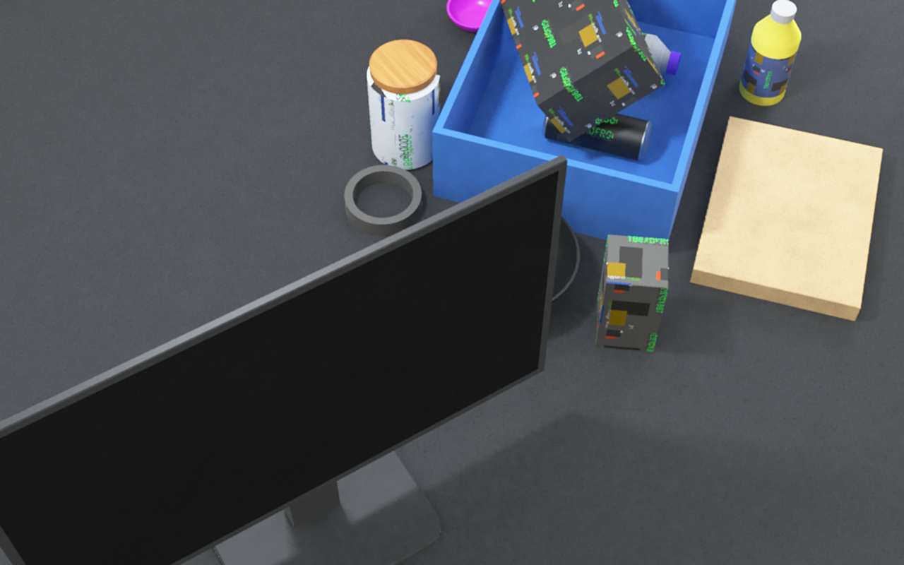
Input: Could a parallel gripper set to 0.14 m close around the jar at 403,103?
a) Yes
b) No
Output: a)
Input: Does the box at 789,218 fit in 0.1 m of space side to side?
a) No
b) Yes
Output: a)
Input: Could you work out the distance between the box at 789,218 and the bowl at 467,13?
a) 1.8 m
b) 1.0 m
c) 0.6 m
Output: c)
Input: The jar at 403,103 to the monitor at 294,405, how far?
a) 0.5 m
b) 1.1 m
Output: a)
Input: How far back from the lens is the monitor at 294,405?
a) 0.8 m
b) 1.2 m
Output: b)
